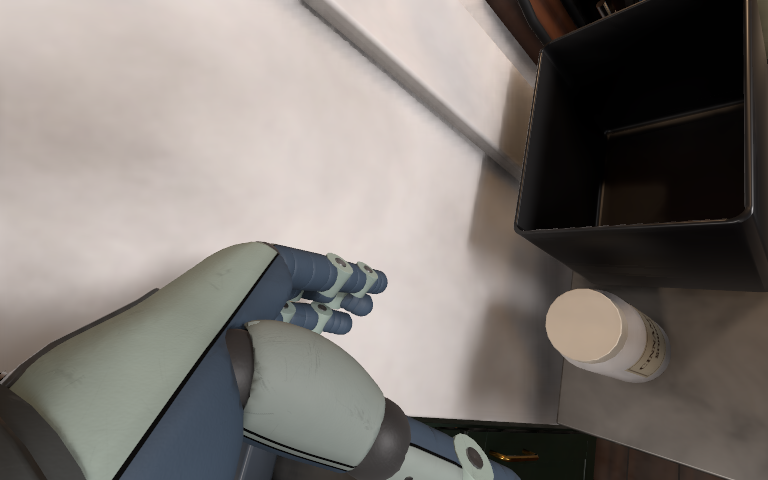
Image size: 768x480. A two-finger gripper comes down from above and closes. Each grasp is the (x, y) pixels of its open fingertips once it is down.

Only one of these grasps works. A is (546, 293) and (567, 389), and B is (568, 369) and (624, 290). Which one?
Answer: B

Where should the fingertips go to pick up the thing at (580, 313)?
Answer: [[587, 284], [613, 386]]

